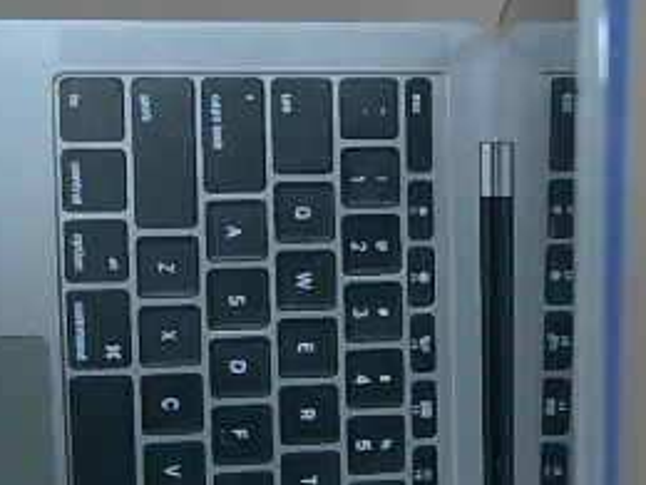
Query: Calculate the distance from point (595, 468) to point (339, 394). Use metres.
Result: 0.161
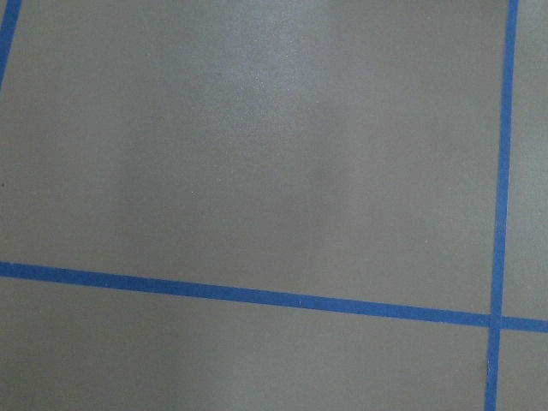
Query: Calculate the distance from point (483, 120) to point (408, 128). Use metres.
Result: 0.068
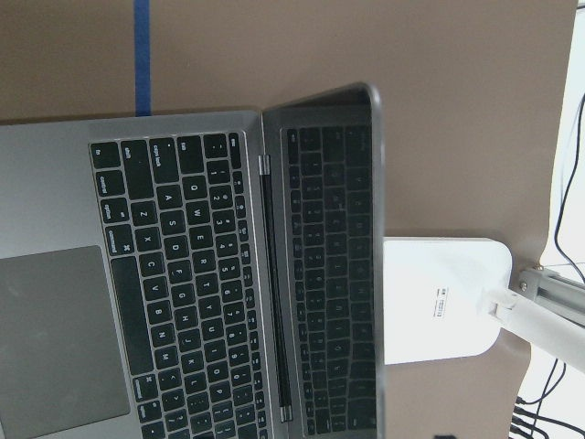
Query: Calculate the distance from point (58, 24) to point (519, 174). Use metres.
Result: 0.413
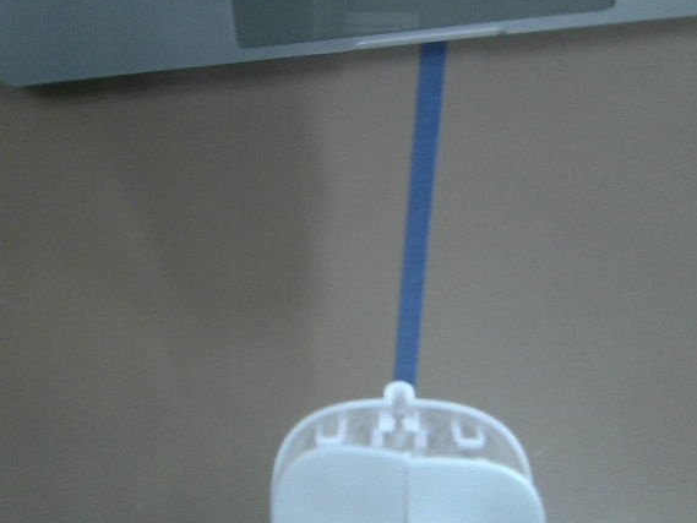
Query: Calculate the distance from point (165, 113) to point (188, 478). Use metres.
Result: 0.155
